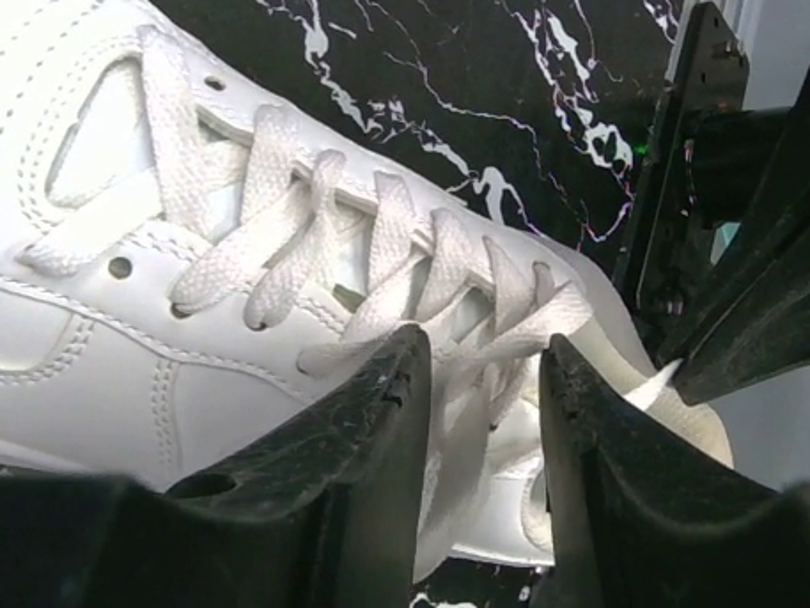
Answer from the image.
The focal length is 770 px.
What is the lateral distance, with direction, from the gripper tips to the white sneaker? Answer in a sentence.
=> It's 0.067 m left.
